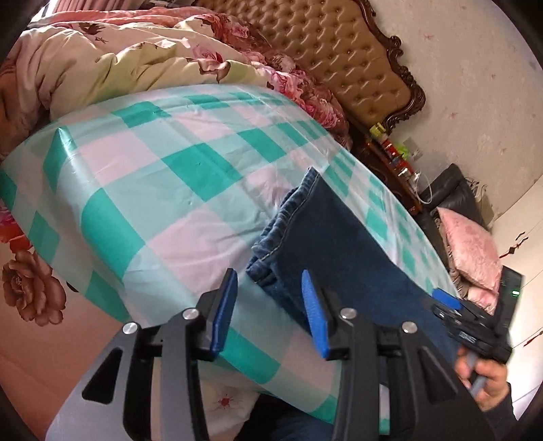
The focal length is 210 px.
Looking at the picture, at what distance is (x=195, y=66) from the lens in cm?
31.2

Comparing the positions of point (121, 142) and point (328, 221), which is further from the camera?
point (328, 221)

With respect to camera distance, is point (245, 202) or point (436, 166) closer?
point (245, 202)

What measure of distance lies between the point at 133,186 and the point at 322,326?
14.4 cm

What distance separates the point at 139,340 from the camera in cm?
5.9

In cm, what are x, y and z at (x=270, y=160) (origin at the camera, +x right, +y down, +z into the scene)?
(0.1, -7.7, 24.6)

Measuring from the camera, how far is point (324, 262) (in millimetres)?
174

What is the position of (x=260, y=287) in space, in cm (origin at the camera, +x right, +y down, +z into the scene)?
(-0.7, 4.4, 14.1)

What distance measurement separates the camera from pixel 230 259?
0.14m

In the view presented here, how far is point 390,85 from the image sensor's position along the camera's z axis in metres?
1.00

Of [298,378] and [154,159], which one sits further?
[154,159]

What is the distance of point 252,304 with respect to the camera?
0.428ft

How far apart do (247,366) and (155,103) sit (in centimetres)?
28.2

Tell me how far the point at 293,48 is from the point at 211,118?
1.46 meters

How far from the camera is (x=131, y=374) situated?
0.139ft

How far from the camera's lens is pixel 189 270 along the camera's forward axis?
0.12 meters

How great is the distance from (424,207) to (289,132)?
4.288ft
